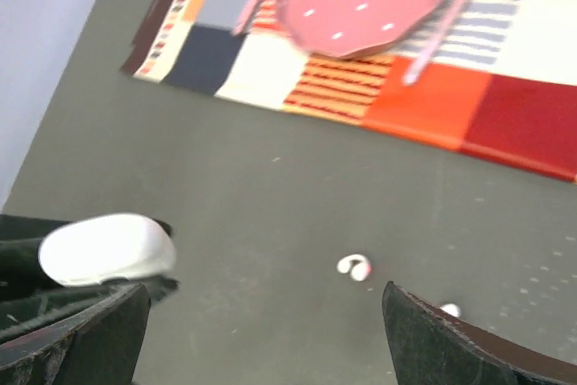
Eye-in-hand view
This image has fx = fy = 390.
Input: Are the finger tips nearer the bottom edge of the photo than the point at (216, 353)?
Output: no
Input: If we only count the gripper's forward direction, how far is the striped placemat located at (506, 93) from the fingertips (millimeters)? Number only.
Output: 237
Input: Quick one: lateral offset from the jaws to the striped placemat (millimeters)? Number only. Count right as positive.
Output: 208
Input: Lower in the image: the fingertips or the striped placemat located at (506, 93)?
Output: the fingertips
